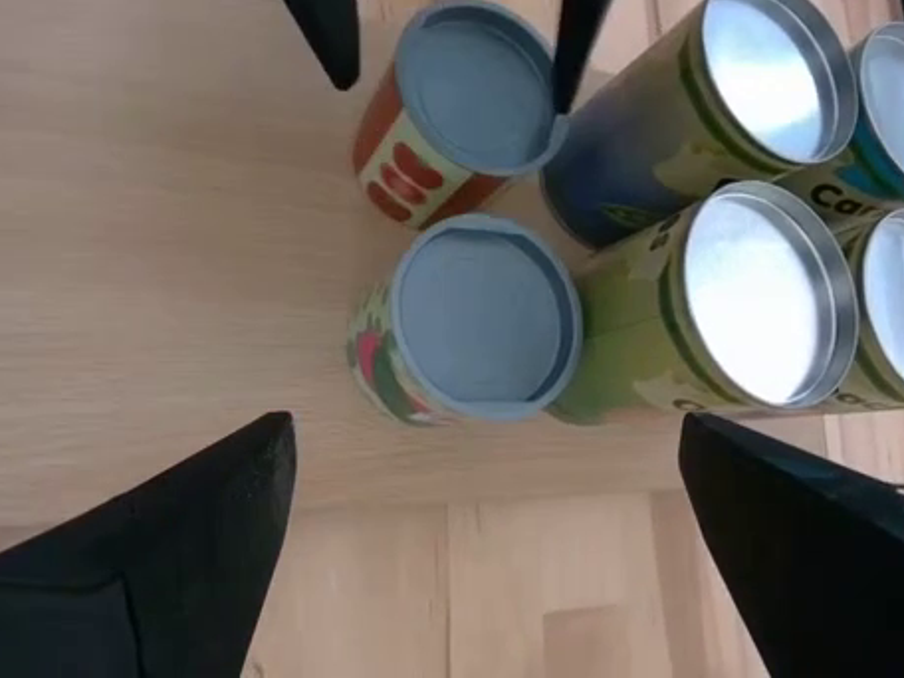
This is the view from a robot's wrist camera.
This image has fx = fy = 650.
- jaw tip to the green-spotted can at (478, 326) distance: 91 millimetres
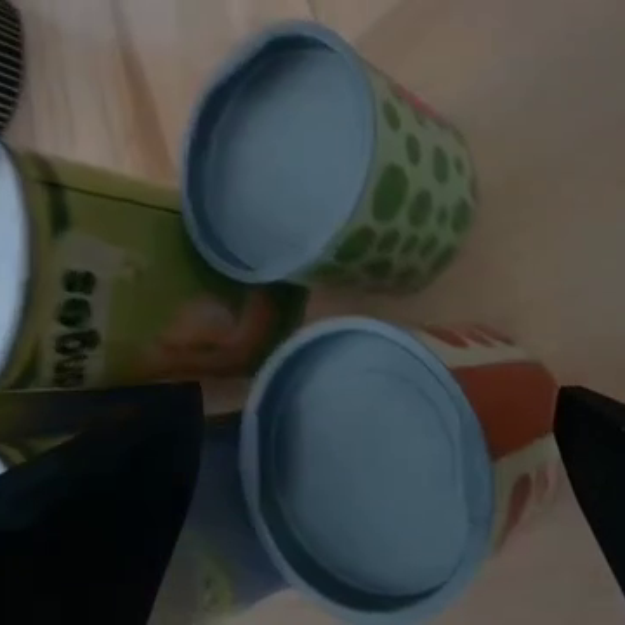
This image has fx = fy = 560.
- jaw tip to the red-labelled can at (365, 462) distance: 23 millimetres
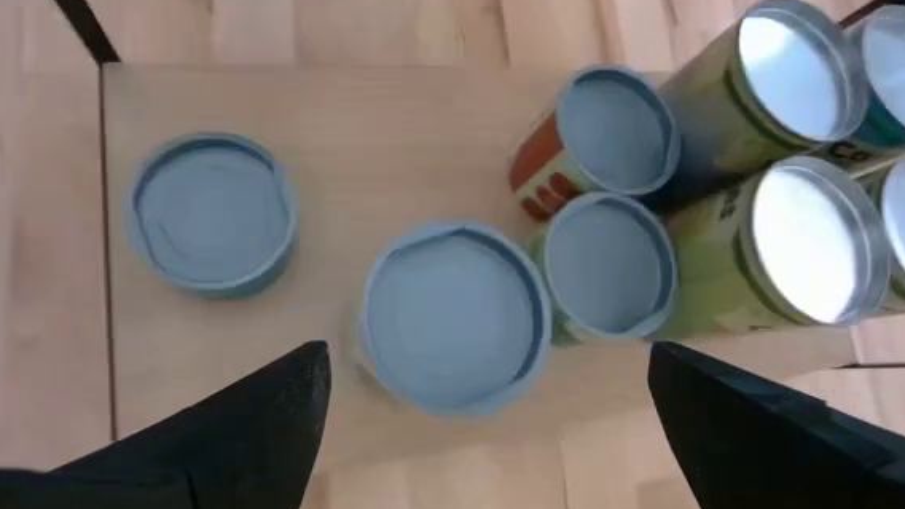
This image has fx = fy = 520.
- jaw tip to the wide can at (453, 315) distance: 61 millimetres
